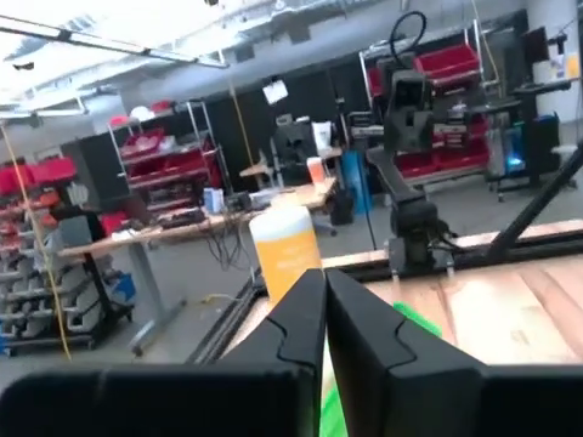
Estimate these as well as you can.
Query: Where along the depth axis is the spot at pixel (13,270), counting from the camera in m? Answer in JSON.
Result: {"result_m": 2.81}
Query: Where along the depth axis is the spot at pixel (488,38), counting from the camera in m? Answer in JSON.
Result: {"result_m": 3.92}
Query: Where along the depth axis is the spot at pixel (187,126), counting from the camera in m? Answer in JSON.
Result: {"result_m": 5.09}
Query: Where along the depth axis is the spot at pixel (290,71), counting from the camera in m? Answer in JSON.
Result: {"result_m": 4.74}
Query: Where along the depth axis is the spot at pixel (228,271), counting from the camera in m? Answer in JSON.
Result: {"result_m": 3.75}
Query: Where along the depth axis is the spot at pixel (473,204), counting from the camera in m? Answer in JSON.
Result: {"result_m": 3.74}
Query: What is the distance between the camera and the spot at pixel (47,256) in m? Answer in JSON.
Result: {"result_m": 2.61}
